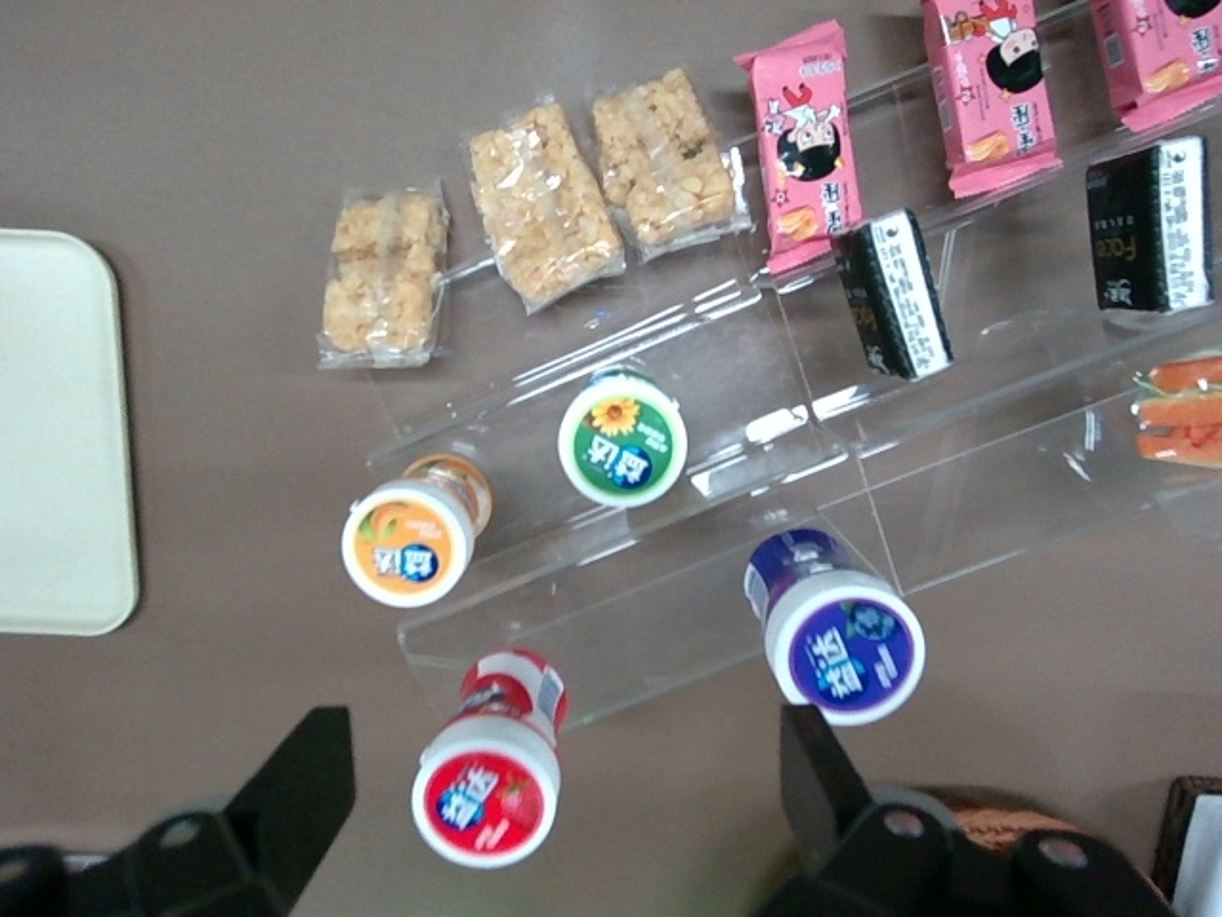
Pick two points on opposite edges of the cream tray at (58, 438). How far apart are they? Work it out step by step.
Physical span: about 26.9 cm
Edge pixels: (71, 235), (71, 635)
Span in the image = 635 - 235 = 400 px
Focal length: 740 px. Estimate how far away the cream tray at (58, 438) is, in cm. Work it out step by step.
Distance from the camera = focal length * physical span / span in the image = 740 * 26.9 / 400 = 49.8 cm
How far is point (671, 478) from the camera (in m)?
0.316
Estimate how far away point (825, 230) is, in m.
0.398
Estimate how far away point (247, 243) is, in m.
0.463
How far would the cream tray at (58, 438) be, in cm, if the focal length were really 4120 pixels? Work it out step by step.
Distance from the camera = focal length * physical span / span in the image = 4120 * 26.9 / 400 = 277.1 cm
